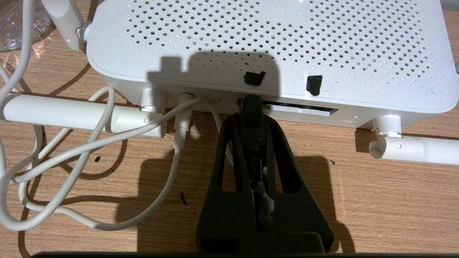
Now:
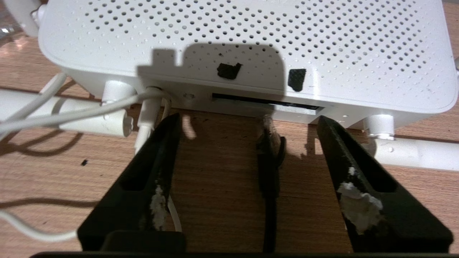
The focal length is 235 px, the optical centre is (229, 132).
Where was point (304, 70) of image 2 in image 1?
[320, 76]
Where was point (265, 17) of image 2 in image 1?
[284, 29]
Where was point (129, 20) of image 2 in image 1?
[164, 34]
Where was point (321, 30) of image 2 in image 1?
[334, 40]
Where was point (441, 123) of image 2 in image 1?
[444, 122]
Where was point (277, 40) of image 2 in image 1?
[296, 50]
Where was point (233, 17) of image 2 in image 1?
[256, 30]
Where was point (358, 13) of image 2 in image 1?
[366, 23]
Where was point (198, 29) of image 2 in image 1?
[225, 41]
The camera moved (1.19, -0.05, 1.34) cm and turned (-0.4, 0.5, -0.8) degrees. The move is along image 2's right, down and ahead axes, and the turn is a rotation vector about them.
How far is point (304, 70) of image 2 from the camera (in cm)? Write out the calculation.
Same point in image 1: (320, 76)
Lens distortion: small
Without the rotation = (320, 76) rotated by (0.4, -0.5, 0.8) degrees = (319, 76)
Disparity in x = 319 − 304 = 15 px
Pixels from centre = 319 − 229 = 90 px
Depth = (focal length × move right − pixels from centre × move ahead) ÷ disparity = (235 × 1.19 − 90 × 1.34) ÷ 15 = (279.65 − 120.6) ÷ 15 = 159.05 ÷ 15 = 10.6 cm
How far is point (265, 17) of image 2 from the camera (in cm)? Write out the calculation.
Same point in image 1: (284, 29)
Lens distortion: small
Without the rotation = (284, 29) rotated by (0.4, -0.5, 0.8) degrees = (283, 28)
Disparity in x = 283 − 265 = 18 px
Pixels from centre = 283 − 229 = 54 px
Depth = (focal length × move right − pixels from centre × move ahead) ÷ disparity = (235 × 1.19 − 54 × 1.34) ÷ 18 = (279.65 − 72.36) ÷ 18 = 207.29 ÷ 18 = 11.5 cm
